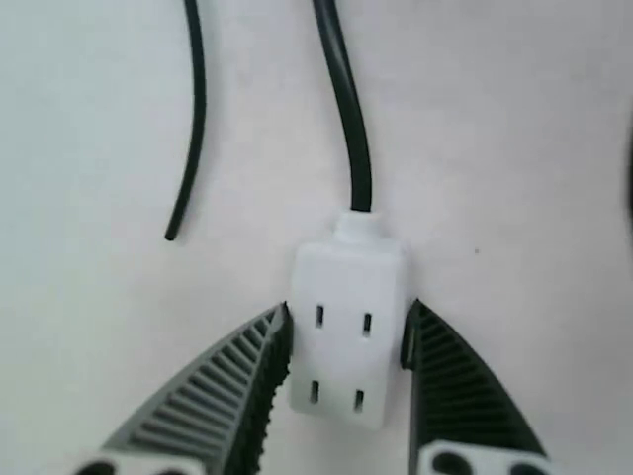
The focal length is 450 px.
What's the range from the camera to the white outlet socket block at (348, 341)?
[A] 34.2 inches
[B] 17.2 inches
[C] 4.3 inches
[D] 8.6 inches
[C]

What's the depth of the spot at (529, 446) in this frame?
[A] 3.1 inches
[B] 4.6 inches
[A]

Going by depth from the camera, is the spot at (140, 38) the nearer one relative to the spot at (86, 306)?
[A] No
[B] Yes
[B]

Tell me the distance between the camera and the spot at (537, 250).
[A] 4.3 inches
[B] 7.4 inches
[A]

